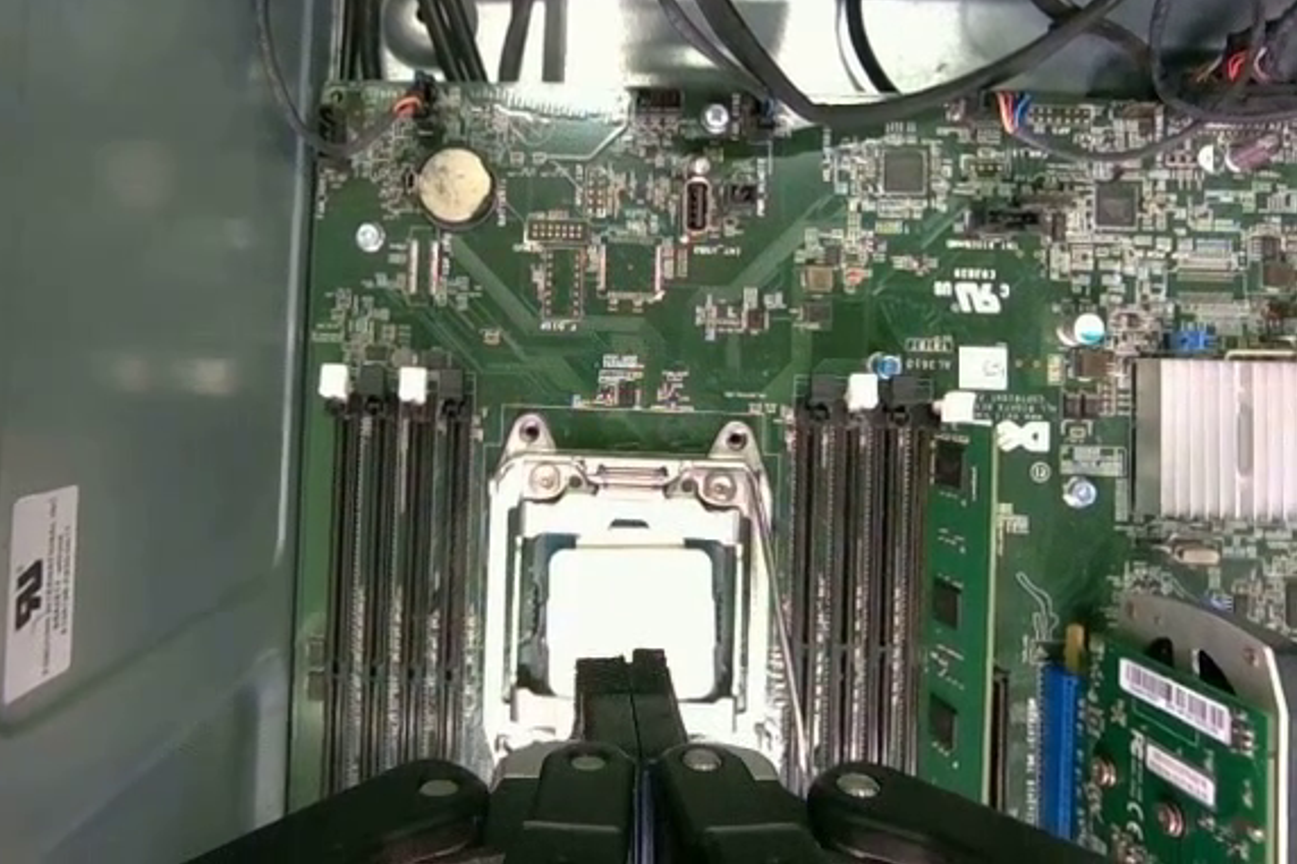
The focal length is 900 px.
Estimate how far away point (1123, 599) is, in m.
0.217
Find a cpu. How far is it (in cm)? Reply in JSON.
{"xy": [624, 599], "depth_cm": 23.4}
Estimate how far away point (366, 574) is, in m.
0.243
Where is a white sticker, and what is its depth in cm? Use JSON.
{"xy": [37, 595], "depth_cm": 13.5}
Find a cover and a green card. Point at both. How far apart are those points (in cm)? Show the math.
Cover: at (624, 484), depth: about 23.8 cm
Green card: at (1123, 776), depth: about 21.0 cm
Difference in the image plane: about 13.3 cm
Depth difference = 23.8 - 21.0 = 2.8 cm
Distance = sqrt(difference in the image plane^2 + depth difference^2) = sqrt(13.3^2 + 2.8^2) = 13.6 cm
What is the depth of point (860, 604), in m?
0.238
